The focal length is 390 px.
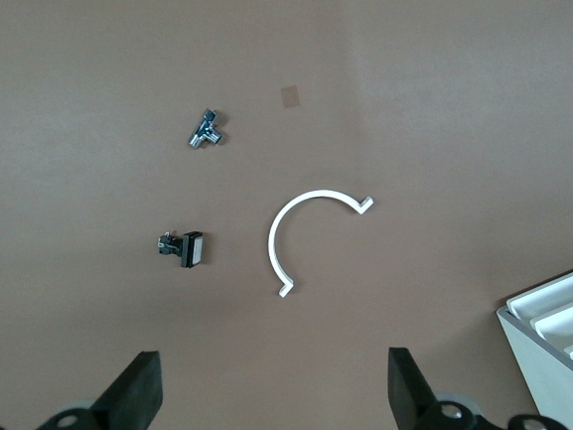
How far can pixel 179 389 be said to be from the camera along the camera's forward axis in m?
0.63

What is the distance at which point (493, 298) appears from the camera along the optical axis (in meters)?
0.58

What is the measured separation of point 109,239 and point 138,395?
51.7 centimetres

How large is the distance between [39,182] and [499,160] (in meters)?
0.69

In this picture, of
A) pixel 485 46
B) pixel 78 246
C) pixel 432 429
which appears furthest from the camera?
pixel 78 246

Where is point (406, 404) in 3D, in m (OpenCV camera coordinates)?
(0.038, 0.061, 0.121)

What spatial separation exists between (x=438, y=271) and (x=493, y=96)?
0.890 ft

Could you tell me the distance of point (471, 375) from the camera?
603 mm

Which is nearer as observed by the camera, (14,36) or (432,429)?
(432,429)

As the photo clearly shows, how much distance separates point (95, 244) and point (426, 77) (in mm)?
556

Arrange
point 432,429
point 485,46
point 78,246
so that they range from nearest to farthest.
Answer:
point 432,429, point 485,46, point 78,246

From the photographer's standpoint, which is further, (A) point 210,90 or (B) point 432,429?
(A) point 210,90

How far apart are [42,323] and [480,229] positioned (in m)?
0.70

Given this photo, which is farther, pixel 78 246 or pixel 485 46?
pixel 78 246

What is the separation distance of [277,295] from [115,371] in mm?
290

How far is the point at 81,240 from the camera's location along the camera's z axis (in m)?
0.60

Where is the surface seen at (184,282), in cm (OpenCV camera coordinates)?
(-15.8, 10.5, 60.3)

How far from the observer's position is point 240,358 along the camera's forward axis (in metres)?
0.61

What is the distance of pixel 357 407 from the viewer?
61.8cm

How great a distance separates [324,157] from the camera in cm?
56.8

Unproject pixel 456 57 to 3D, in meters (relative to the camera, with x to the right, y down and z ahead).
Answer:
(0.245, -0.228, 0.541)

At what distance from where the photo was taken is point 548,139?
0.55 m

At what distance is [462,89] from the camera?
21.53 inches
